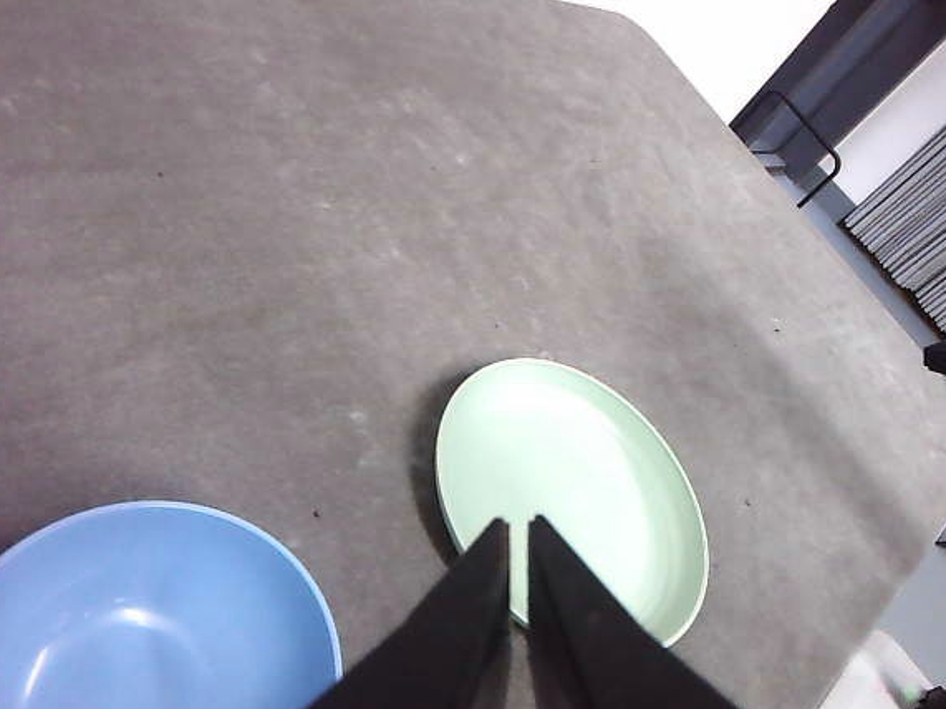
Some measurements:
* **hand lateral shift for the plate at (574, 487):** 3 cm to the right
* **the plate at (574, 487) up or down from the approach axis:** Down
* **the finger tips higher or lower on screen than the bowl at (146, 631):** Higher
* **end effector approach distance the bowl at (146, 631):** 16 cm
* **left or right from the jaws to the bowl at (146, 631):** Left
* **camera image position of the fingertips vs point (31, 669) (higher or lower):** Higher
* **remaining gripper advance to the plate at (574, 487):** 33 cm
